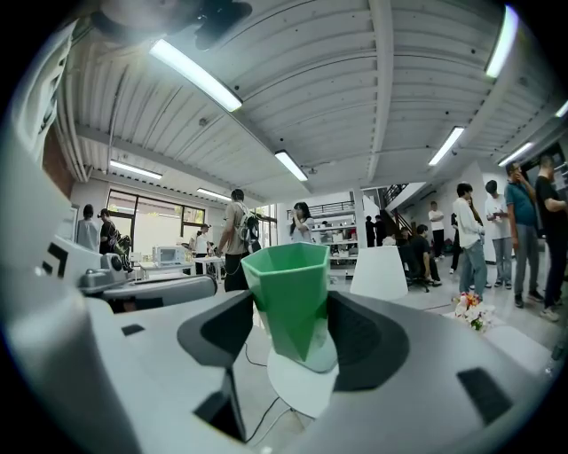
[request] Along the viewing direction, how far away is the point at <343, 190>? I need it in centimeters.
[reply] I'd estimate 422.3 cm.
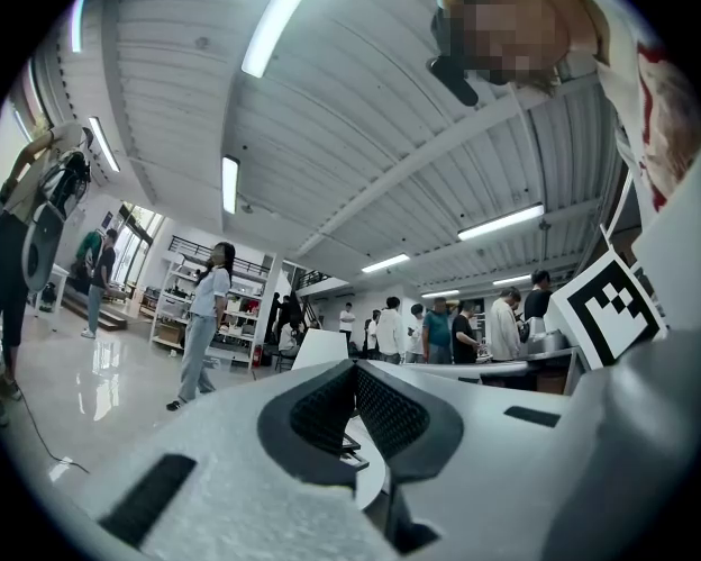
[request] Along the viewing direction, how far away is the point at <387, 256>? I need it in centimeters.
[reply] I'd estimate 421.5 cm.
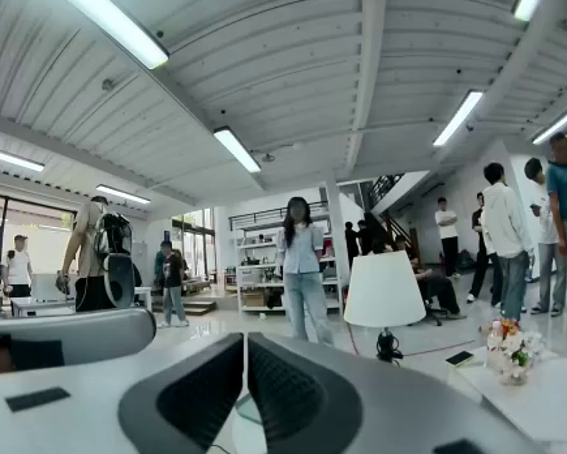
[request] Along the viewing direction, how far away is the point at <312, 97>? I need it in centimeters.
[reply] I'd estimate 234.4 cm.
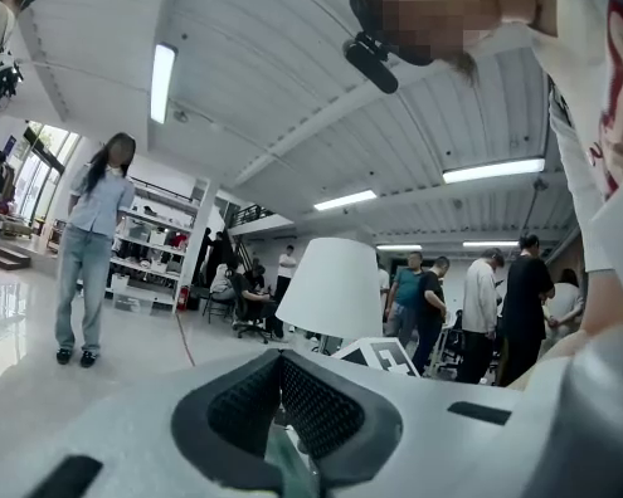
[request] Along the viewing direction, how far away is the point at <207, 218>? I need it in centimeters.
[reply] I'd estimate 354.0 cm.
